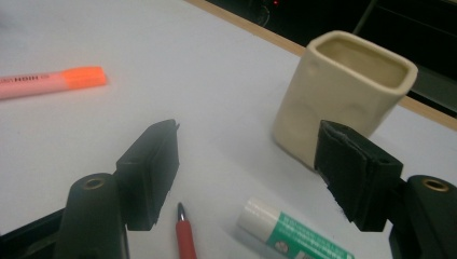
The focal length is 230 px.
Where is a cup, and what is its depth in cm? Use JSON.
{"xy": [352, 79], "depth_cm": 17.1}
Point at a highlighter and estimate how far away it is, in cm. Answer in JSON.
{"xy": [19, 85], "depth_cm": 23.3}
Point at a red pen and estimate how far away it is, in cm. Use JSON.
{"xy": [183, 245], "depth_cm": 16.0}
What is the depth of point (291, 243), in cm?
16.1
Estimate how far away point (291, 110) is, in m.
0.221
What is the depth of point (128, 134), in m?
0.231
